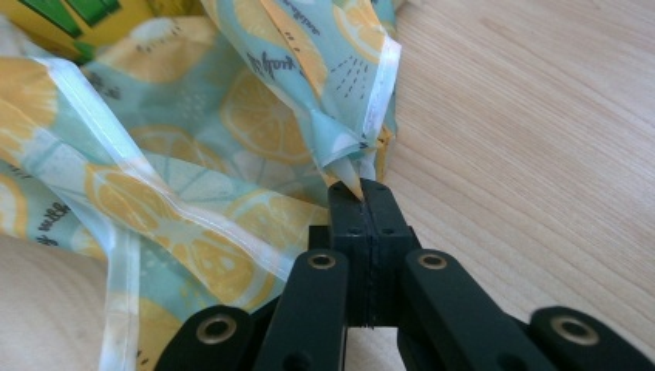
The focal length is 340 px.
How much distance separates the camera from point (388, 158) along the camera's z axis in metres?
0.156

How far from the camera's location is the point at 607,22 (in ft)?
0.653

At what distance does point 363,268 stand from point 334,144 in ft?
0.115

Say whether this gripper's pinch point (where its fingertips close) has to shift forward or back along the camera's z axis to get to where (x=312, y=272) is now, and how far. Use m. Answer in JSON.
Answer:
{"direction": "back", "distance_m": 0.045}

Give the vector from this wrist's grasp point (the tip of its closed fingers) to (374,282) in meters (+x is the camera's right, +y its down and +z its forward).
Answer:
(0.002, 0.016, -0.034)

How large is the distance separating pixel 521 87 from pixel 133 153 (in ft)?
0.599

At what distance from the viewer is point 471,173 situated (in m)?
0.153

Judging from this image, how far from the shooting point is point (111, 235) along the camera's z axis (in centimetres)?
10.9

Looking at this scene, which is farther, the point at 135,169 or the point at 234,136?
the point at 234,136

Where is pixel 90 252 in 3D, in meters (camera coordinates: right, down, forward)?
(-0.080, 0.023, 0.112)

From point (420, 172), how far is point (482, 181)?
2.8 centimetres

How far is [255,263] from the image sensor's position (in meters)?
0.106

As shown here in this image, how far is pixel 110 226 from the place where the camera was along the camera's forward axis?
0.108 m

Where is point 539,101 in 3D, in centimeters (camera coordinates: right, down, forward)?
(11.0, -4.3, 17.2)

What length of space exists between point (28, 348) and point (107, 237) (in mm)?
59

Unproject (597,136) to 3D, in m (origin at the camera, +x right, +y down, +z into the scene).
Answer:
(0.132, -0.024, 0.163)

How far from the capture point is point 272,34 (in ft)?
0.327

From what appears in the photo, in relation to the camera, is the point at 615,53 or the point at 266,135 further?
the point at 615,53

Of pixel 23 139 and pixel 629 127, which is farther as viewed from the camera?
pixel 629 127

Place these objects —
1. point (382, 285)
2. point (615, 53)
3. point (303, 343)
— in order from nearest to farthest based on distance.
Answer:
point (303, 343)
point (382, 285)
point (615, 53)

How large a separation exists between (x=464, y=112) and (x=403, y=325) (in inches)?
4.99

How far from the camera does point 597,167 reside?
0.510 ft

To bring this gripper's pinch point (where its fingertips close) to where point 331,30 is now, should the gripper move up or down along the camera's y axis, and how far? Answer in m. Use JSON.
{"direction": "up", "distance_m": 0.055}

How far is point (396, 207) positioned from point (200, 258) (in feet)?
0.205

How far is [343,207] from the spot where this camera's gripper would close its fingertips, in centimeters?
2.2

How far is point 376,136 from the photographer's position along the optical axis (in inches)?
4.04

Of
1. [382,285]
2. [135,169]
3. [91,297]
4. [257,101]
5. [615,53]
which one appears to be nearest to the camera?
[382,285]
